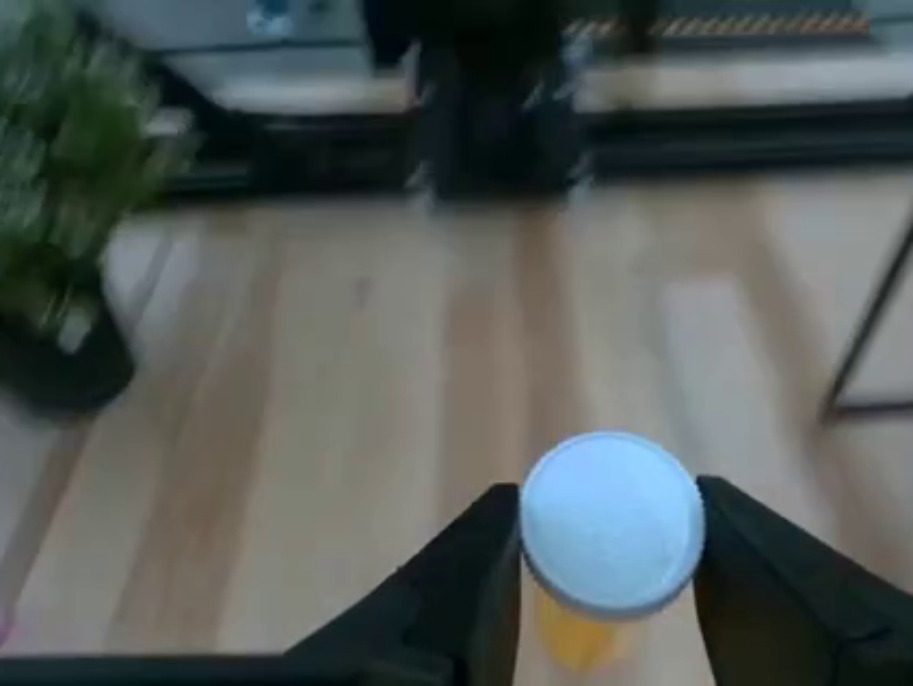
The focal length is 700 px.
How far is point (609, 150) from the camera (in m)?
0.479
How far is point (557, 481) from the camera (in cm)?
9.8
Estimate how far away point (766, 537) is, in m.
0.084
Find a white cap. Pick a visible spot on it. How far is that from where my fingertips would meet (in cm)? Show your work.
Where the fingertips would meet: pixel (603, 513), depth ≈ 10.9 cm
White cap: pixel (613, 520), depth ≈ 9.5 cm
Forward = object depth − fingertip depth = 9.5 − 10.9 = -1.4 cm
Right of the fingertips ≈ 0.0 cm
Down from the fingertips ≈ -0.1 cm
Total distance = √(forward² + right² + down²) = √((-1.4)² + 0.0² + (-0.1)²) = 1.4 cm
